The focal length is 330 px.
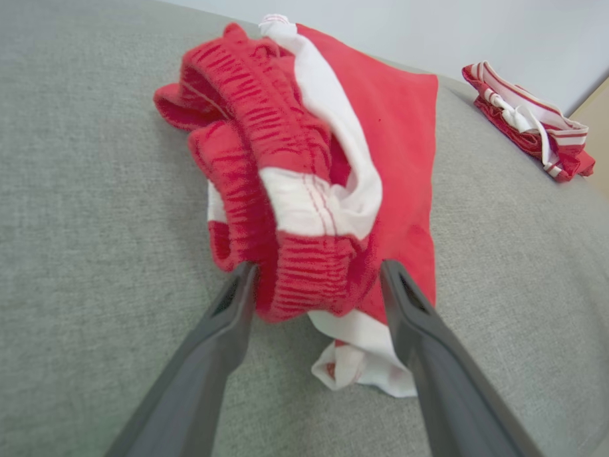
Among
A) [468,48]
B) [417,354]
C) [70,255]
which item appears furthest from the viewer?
[468,48]

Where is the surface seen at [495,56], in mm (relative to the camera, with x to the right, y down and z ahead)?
(467, -421, 774)

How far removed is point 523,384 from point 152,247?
184 mm

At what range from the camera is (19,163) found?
0.119 m

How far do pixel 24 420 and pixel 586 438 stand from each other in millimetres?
248

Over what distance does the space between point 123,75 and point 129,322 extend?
13.9cm

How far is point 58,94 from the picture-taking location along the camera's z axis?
0.487 feet

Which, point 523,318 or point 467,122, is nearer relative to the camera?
point 523,318

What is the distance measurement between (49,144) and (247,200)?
0.093 meters

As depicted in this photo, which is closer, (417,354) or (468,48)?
(417,354)

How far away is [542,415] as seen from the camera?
15.8 centimetres

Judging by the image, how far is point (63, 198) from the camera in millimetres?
118

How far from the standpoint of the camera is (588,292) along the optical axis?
0.239m

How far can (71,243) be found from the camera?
4.32 inches

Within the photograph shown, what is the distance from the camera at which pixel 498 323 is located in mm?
172

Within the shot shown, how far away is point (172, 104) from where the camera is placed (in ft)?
0.499

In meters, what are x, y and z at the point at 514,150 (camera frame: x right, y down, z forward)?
(0.231, -0.087, 0.353)

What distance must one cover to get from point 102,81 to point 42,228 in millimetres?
95

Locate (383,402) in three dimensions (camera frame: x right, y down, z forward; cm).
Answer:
(3.0, 6.6, 12.6)

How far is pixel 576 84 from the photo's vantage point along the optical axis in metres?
0.983

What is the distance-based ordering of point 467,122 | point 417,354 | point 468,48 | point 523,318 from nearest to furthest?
1. point 417,354
2. point 523,318
3. point 467,122
4. point 468,48

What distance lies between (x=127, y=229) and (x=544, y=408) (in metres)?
0.211

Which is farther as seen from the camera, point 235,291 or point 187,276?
point 187,276
